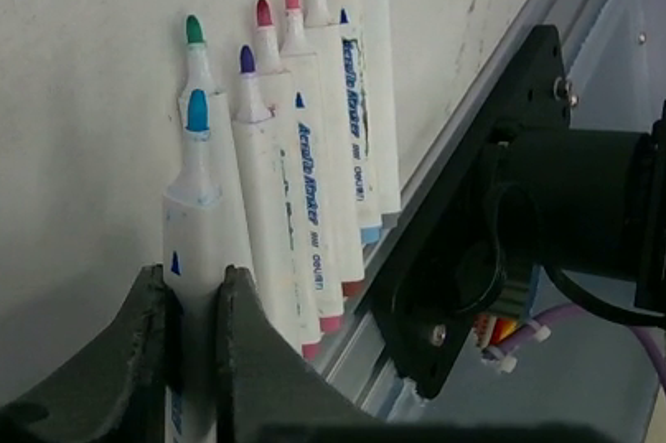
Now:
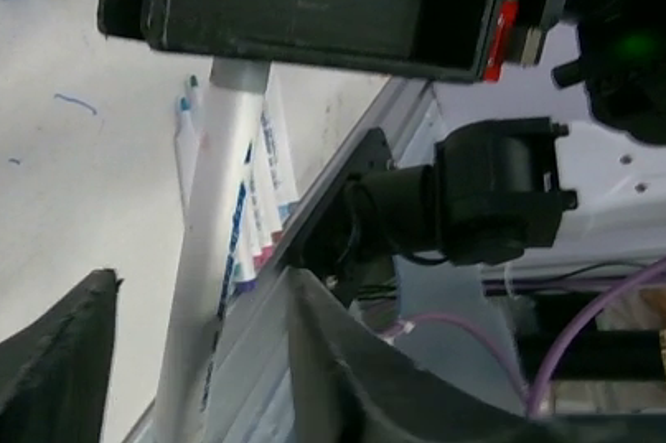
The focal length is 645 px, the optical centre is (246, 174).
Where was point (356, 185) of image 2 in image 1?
[504, 160]
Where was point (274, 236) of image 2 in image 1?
[349, 281]
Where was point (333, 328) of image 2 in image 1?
on the gripper
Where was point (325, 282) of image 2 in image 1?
[429, 328]
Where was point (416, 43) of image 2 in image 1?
moved
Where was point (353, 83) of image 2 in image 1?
out of view
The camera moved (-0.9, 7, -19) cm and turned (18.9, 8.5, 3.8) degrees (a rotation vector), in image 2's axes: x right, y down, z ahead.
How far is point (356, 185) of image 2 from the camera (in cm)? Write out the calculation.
In image 1: (504, 160)
Lens distortion: small
Corrected for the turn = (504, 160) rotated by (-18.9, -8.5, -3.8) degrees = (412, 361)
Parallax in y = 361 - 185 = 176 px
Pixels from centre = 361 - 174 = 187 px
Depth = (focal length × move down - pixels from centre × move ahead) / parallax = (645 × 7 - 187 × (-19)) / 176 = (4515 - (-3553)) / 176 = 8068 / 176 = 45.8 cm
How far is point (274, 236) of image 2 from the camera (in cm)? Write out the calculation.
In image 1: (349, 281)
Lens distortion: small
Corrected for the turn = (349, 281) rotated by (-18.9, -8.5, -3.8) degrees = (273, 513)
Parallax in y = 513 - 236 = 277 px
Pixels from centre = 513 - 174 = 339 px
Depth = (focal length × move down - pixels from centre × move ahead) / parallax = (645 × 7 - 339 × (-19)) / 277 = (4515 - (-6441)) / 277 = 10956 / 277 = 39.6 cm
